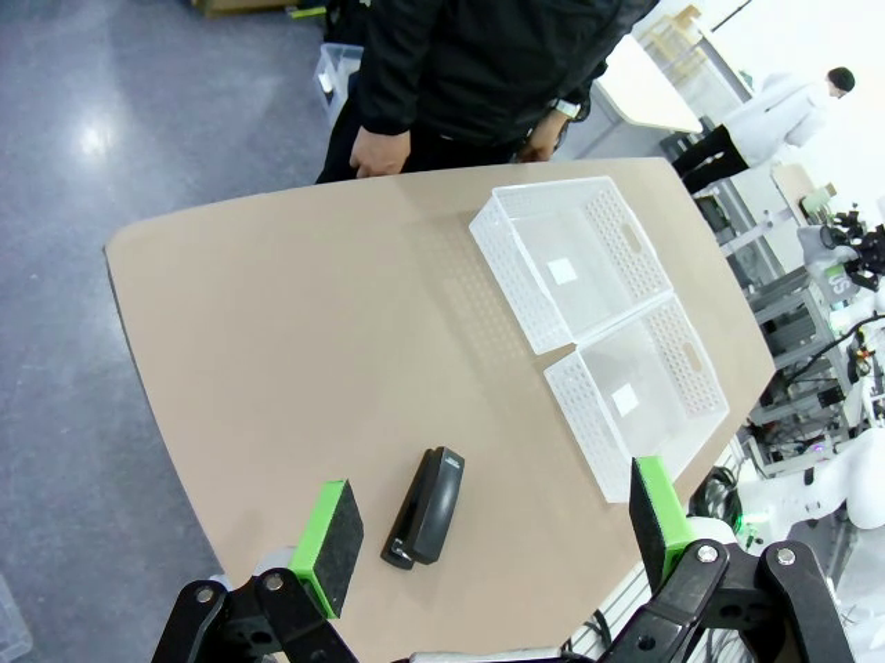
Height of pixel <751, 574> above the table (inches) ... 15
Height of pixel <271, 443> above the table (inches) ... 0
